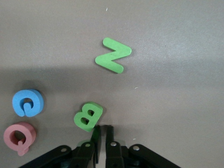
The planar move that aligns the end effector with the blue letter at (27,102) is 8.4 cm to the left and 4.1 cm up.
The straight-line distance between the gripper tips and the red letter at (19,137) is 10.2 cm.
